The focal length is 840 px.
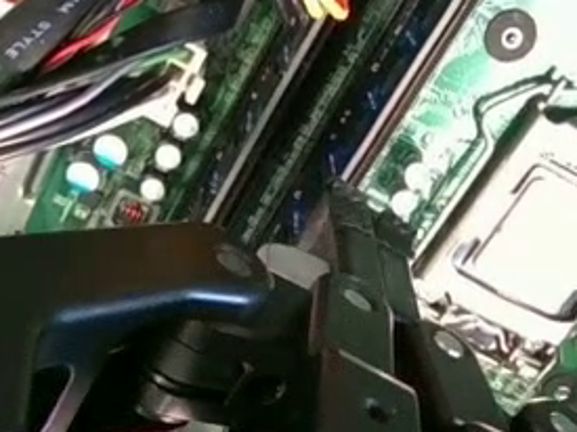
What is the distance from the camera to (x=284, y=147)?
0.20 m

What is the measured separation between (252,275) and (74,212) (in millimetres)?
109

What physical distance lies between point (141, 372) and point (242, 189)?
3.87 inches

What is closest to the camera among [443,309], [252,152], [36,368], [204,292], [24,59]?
[36,368]

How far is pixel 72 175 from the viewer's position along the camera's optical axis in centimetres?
19.7

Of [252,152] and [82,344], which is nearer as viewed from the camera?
[82,344]

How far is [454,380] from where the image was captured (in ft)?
0.38

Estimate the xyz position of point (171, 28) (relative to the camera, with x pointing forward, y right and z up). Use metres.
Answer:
(0.145, -0.020, 0.032)

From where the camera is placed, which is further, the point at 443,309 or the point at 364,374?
the point at 443,309

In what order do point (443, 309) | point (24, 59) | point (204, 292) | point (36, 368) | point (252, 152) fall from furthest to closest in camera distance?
point (443, 309) → point (252, 152) → point (24, 59) → point (204, 292) → point (36, 368)

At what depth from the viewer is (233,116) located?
192 millimetres

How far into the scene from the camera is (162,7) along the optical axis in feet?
0.52

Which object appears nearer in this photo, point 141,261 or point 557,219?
point 141,261

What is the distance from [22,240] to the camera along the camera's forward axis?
0.10m

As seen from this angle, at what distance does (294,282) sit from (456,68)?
3.48 inches

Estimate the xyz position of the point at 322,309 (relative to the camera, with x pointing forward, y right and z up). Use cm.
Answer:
(11.2, 0.5, -1.3)

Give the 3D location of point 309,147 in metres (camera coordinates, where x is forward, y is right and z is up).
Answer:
(0.199, 0.005, 0.016)

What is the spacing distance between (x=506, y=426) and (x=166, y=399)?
0.152 feet

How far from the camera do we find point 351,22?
18.9 cm

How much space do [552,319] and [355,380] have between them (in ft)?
0.46

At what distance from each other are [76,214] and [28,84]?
75 millimetres

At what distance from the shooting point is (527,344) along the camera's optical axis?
0.740 feet

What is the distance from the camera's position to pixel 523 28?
19.3 cm
